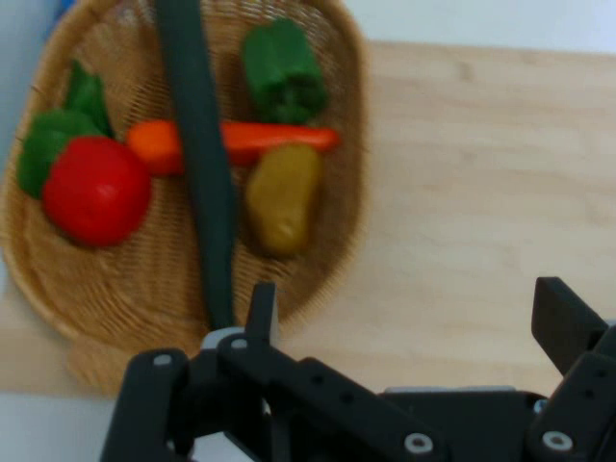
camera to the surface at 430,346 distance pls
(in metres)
About 0.439 meters.
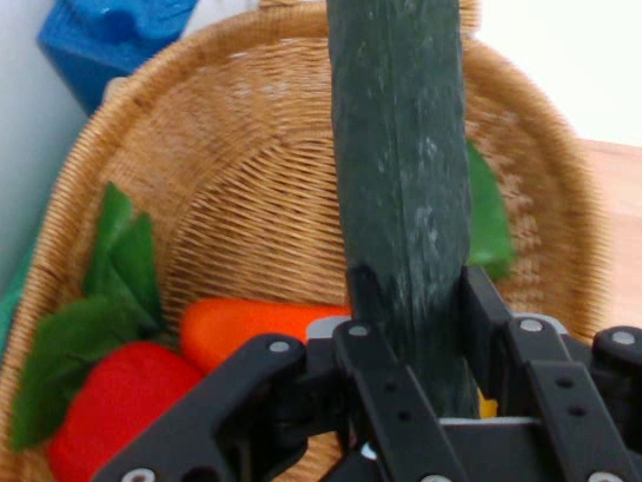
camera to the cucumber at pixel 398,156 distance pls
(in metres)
About 0.177 meters.
